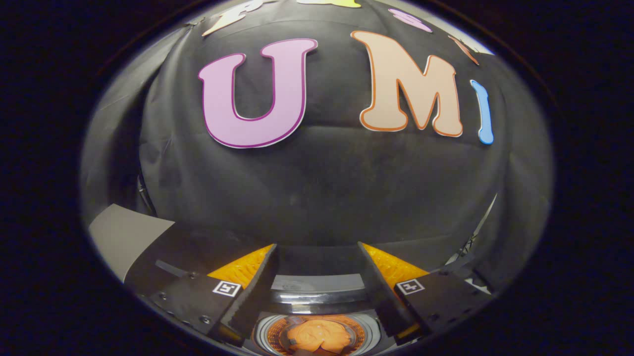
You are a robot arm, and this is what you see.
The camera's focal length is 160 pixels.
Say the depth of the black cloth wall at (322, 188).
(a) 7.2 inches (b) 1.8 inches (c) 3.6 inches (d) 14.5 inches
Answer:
d
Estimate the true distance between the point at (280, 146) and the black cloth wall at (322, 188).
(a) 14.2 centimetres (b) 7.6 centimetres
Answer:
a
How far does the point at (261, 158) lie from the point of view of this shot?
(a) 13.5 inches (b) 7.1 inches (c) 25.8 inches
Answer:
a
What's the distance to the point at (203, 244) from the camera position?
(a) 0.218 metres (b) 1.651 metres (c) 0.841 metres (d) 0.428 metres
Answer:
d
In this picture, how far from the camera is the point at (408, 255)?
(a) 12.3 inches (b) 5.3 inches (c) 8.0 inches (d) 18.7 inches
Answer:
d
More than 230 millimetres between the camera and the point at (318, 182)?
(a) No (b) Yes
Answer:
b
